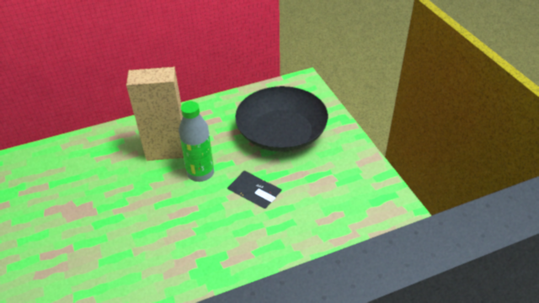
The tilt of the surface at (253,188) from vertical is 90°.
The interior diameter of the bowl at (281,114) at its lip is 7.0 in.
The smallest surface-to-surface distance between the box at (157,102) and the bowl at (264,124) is 3.8 in.
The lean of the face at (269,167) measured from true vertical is 90°.
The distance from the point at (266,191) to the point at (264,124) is 6.7 in.
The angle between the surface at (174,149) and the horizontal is 90°.
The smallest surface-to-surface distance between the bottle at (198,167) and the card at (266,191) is 1.6 in.
